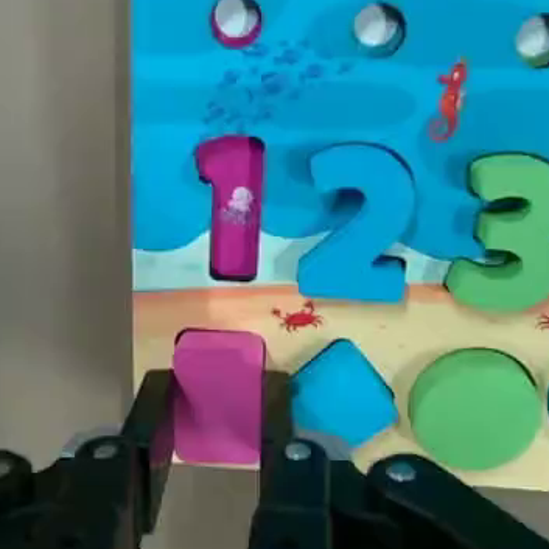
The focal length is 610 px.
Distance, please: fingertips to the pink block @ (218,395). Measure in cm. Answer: 1.4 cm from the fingertips.
